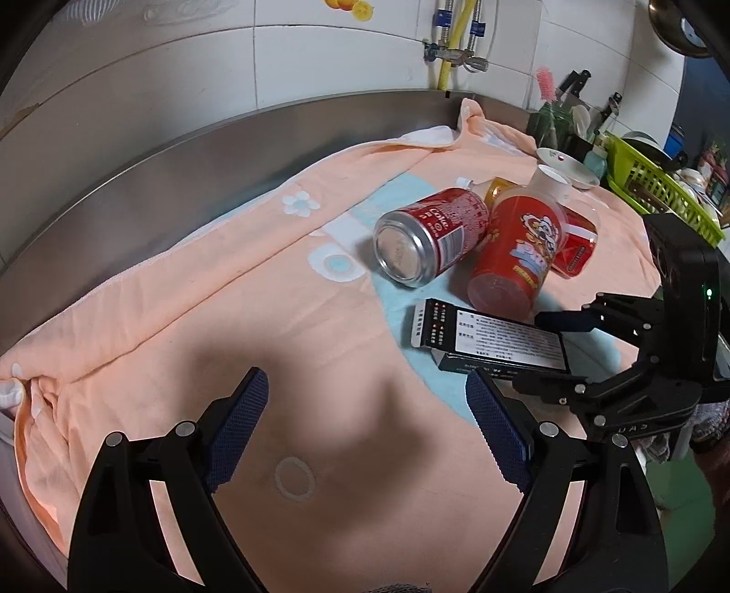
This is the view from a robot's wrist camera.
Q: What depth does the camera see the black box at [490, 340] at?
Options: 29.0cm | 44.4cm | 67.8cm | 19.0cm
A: 19.0cm
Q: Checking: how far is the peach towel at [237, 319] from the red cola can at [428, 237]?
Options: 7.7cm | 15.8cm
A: 15.8cm
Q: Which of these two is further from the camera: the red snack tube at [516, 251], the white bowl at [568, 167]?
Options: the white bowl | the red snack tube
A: the white bowl
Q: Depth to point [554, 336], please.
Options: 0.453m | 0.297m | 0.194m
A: 0.194m
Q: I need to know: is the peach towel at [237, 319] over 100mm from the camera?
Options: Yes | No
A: Yes
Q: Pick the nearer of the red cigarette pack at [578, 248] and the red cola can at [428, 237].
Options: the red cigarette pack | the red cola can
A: the red cola can
